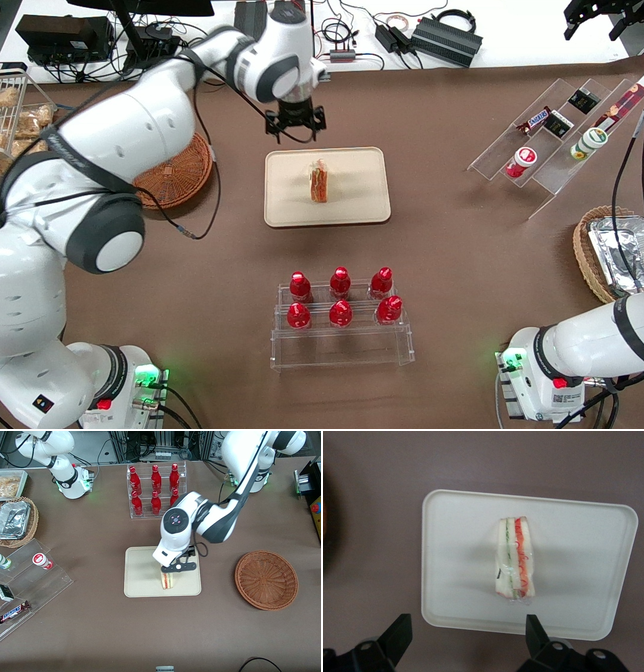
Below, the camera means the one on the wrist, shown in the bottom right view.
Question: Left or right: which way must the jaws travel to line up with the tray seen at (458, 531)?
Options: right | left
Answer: left

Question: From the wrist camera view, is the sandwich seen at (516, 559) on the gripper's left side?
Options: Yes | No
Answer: No

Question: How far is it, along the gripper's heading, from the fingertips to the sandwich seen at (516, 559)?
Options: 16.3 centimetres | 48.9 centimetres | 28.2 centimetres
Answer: 16.3 centimetres

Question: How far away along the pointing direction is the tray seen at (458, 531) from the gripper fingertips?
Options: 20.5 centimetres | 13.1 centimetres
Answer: 20.5 centimetres

